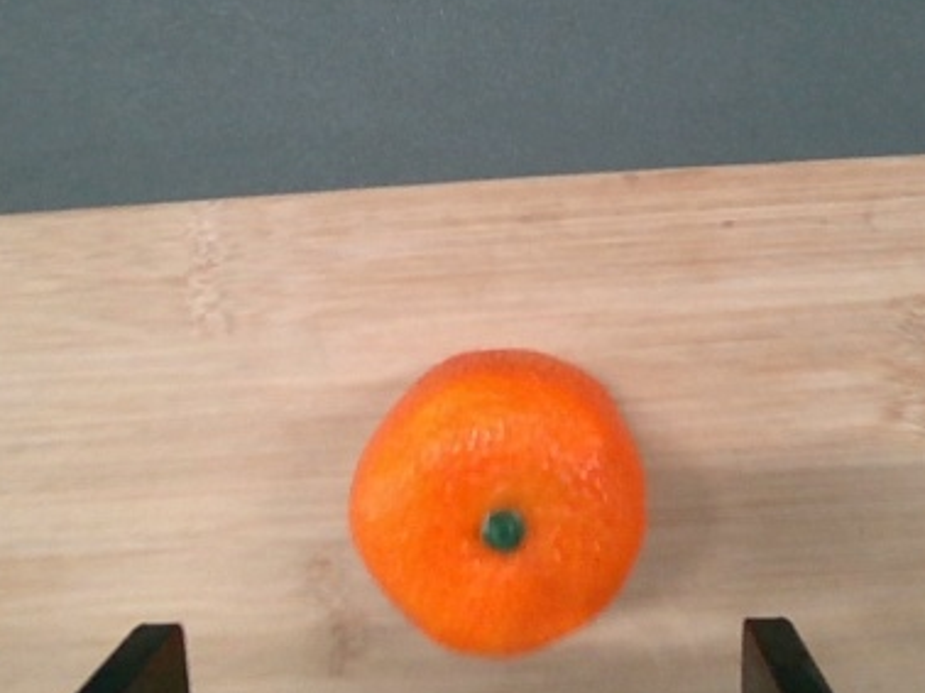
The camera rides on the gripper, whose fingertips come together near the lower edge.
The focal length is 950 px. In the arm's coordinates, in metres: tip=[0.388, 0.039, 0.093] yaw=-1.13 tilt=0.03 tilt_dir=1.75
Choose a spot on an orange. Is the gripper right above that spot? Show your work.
Orange: at (497, 500)
Spot straight below the gripper: (484, 609)
Error right in the picture ≈ 0.003 m
Error up in the picture ≈ 0.024 m
Picture right, in the arm's axes = (cos(yaw), sin(yaw)) = (cos(-1.13), sin(-1.13)) = (0.427, -0.904)
Picture up, in the arm's axes = (-sin(yaw), cos(yaw)) = (0.904, 0.427)
Move = error right × picture right + error up × picture up = 0.003 × (0.427, -0.904) + 0.024 × (0.904, 0.427) = (0.023, 0.008) m
New position = tip + move = (0.388, 0.039) + (0.023, 0.008) = (0.411, 0.047) m
Distance to move = √(0.023² + 0.008²) = 0.024 m
Lined up (within 0.02 m)? 0.024 ≥ 0.02, so no
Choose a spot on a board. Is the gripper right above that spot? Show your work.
Board: at (840, 363)
Spot straight below the gripper: (484, 609)
Error right in the picture ≈ 0.088 m
Error up in the picture ≈ 0.045 m
Picture right, in the arm's axes = (cos(yaw), sin(yaw)) = (cos(-1.13), sin(-1.13)) = (0.427, -0.904)
Picture up, in the arm's axes = (-sin(yaw), cos(yaw)) = (0.904, 0.427)
Move = error right × picture right + error up × picture up = 0.088 × (0.427, -0.904) + 0.045 × (0.904, 0.427) = (0.078, -0.060) m
New position = tip + move = (0.388, 0.039) + (0.078, -0.060) = (0.466, -0.021) m
Distance to move = √(0.078² + (-0.060)²) = 0.098 m
Lined up (within 0.02 m)? 0.098 ≥ 0.02, so no
